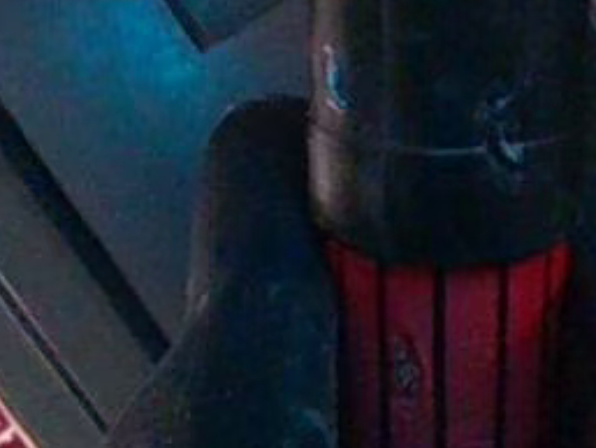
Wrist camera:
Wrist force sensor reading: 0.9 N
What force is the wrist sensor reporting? 0.9 N
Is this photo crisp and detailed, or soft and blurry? Soft and blurry
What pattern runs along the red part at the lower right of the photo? Dark vertical lines
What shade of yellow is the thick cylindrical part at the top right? The thick cylindrical part at the top right is not yellow; it is black.
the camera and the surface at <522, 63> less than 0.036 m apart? Nope.
